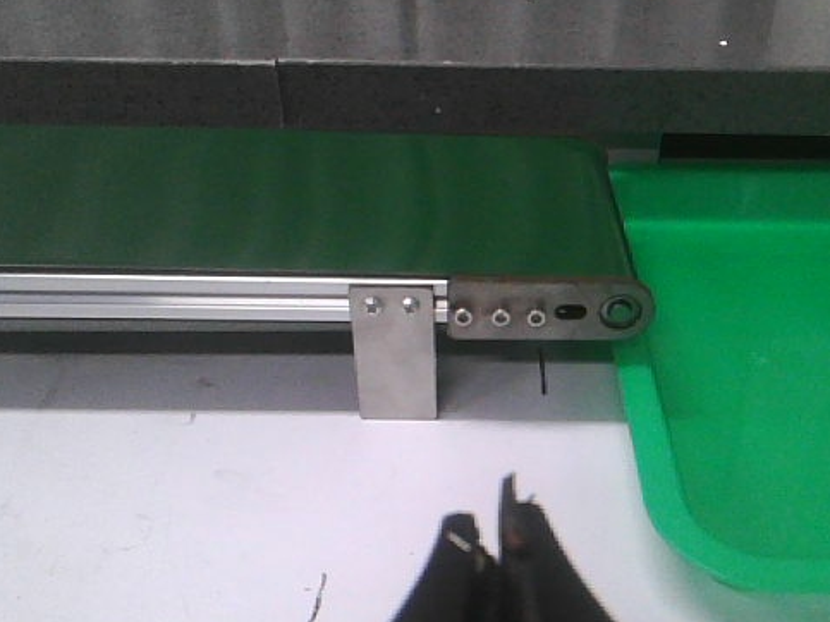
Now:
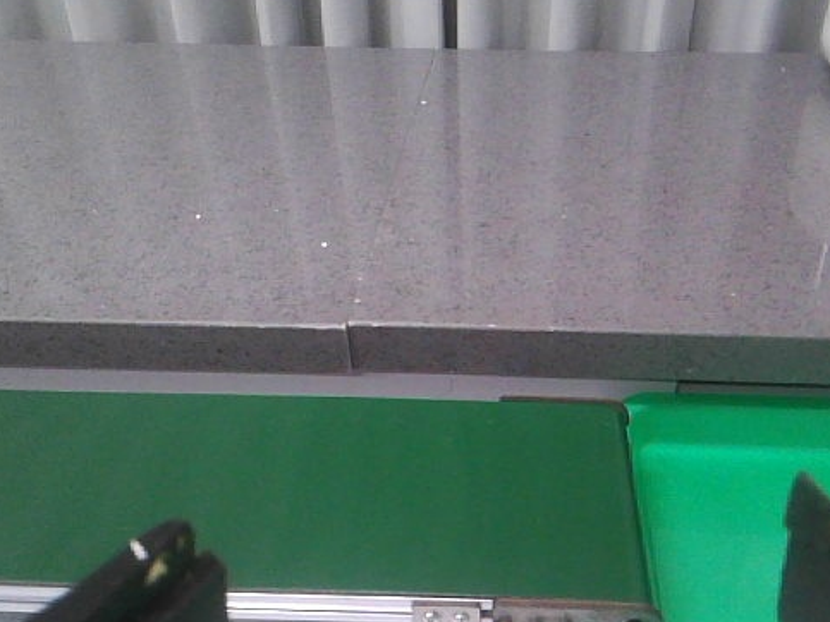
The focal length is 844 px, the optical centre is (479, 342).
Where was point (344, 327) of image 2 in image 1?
[273, 63]
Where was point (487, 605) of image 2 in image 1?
[441, 289]
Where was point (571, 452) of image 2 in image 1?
[542, 170]
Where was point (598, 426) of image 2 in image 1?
[573, 151]
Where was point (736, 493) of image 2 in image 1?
[729, 258]
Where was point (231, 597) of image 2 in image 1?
[120, 279]
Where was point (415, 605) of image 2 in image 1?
[352, 288]
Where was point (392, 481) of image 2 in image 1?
[328, 191]
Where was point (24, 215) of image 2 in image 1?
out of view
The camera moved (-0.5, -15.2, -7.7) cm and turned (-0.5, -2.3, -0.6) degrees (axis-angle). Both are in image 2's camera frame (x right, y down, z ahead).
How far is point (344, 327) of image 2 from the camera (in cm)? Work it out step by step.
Match in image 1: (273, 63)
Lens distortion: small
With the camera's turn undone = (273, 63) rotated by (0.5, 2.3, 0.6) degrees = (311, 55)
Disparity in y = 55 − 327 = -272 px
Pixels from centre = 55 − 342 = -287 px
Depth = (focal length × move down − pixels from centre × move ahead) ÷ disparity = (844 × (-15.2) − (-287) × (-7.7)) ÷ (-272) = (-12828.8 − 2209.9) ÷ (-272) = -15038.7 ÷ (-272) = 55.3 cm
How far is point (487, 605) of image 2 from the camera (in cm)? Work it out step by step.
Match in image 1: (441, 289)
Lens distortion: small
With the camera's turn undone = (441, 289) rotated by (0.5, 2.3, 0.6) degrees = (475, 281)
Disparity in y = 281 − 605 = -324 px
Pixels from centre = 281 − 342 = -61 px
Depth = (focal length × move down − pixels from centre × move ahead) ÷ disparity = (844 × (-15.2) − (-61) × (-7.7)) ÷ (-324) = (-12828.8 − 469.7) ÷ (-324) = -13298.5 ÷ (-324) = 41.0 cm
